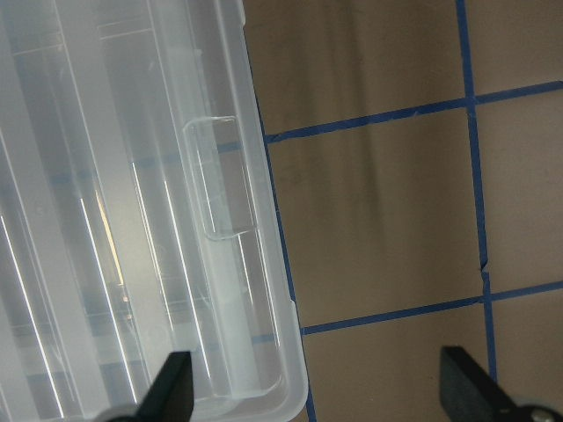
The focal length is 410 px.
> Report the depth value at the surface at [325, 129]. In cm, please. Tell me briefly.
46.1 cm from the camera.
> Where along the depth axis is the surface at [304, 140], counting from the camera, in cm? Tell me briefly.
Maybe 46.3 cm.
> How much distance lies between the surface at [298, 146] and the surface at [304, 140], point to point, in cm? Tell me briefly.
Around 1.0 cm.
> please estimate depth for the surface at [312, 263]
In cm, please. Tell me briefly.
It's about 49.2 cm away.
> Please estimate how far the surface at [312, 263] lies from the surface at [325, 129]. In cm, please. Tell me briefly.
Straight line: 15.8 cm.
> Camera distance of the surface at [519, 240], in cm? Tell me briefly.
Approximately 49.0 cm.
> the depth at the surface at [298, 146], in cm? Tell me briefly.
Roughly 46.4 cm.
